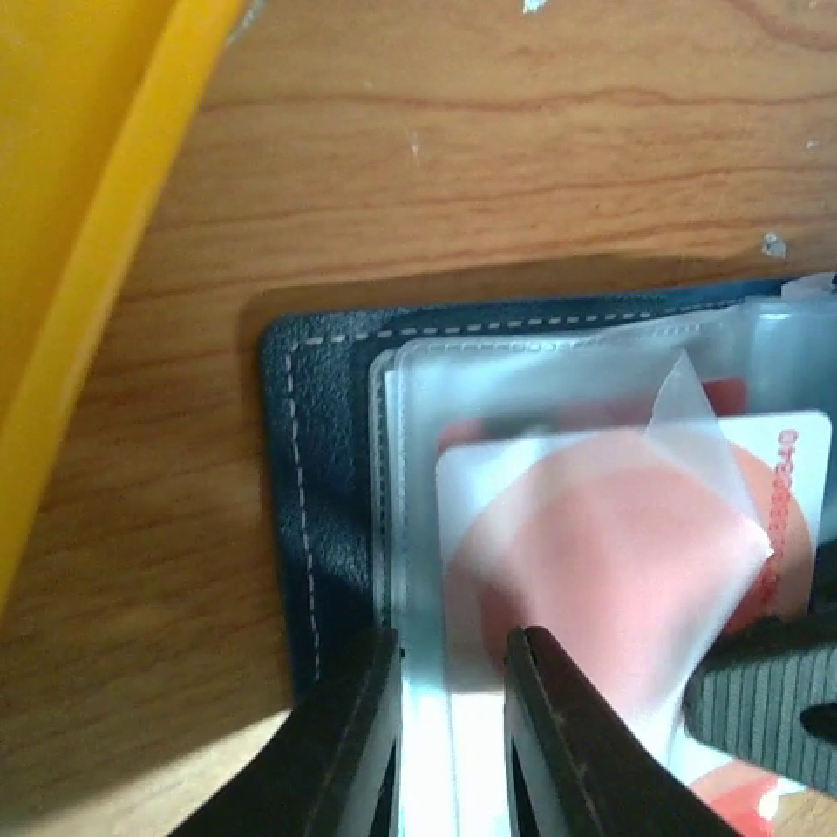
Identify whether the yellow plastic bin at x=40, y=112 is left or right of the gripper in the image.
Looks like left.
